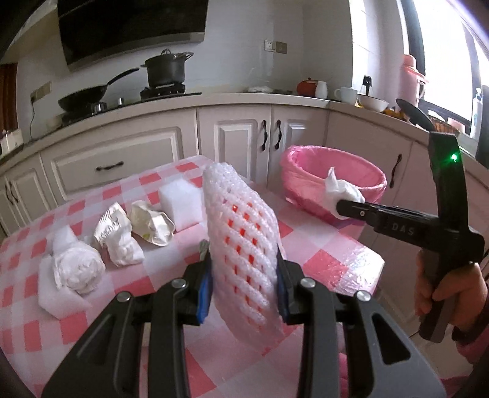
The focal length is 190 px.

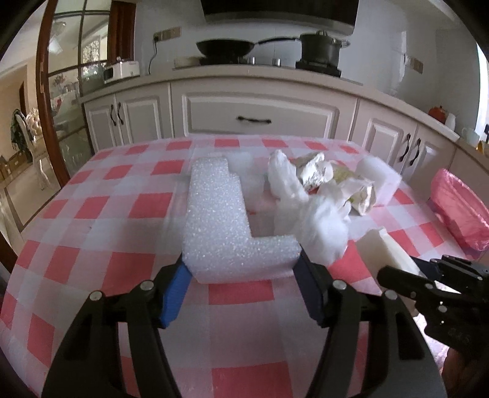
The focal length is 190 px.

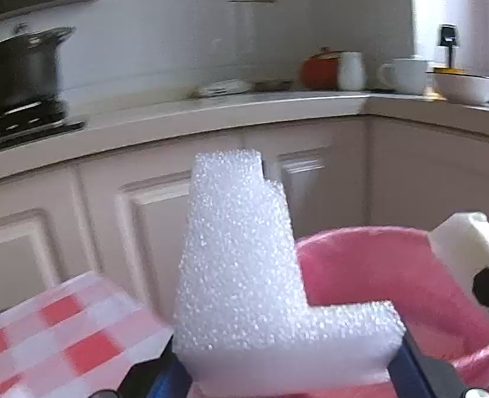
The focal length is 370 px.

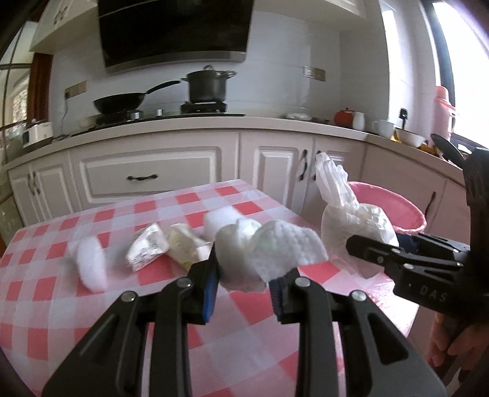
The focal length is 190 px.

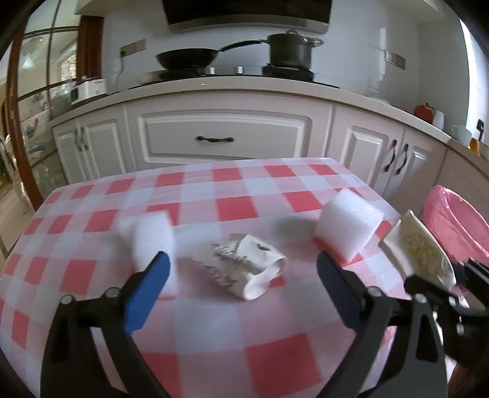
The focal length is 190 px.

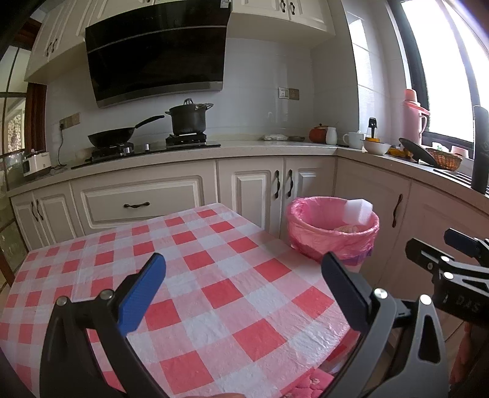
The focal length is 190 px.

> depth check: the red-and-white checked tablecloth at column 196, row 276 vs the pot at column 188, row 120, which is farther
The pot.
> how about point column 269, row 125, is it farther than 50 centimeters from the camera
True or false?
True.
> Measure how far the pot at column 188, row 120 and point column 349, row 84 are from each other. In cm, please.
About 97.5 centimeters.
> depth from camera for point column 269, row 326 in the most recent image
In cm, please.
About 23.2 centimeters.
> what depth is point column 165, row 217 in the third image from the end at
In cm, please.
About 38.6 centimeters.
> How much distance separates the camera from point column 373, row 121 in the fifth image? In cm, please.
About 46.1 centimeters.
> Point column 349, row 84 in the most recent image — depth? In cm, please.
About 85.4 centimeters.
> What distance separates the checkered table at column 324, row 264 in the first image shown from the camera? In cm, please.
About 24.0 centimeters.
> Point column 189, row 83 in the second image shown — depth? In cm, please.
About 61.8 centimeters.
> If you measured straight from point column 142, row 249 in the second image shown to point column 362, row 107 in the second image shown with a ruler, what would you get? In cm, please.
About 73.8 centimeters.
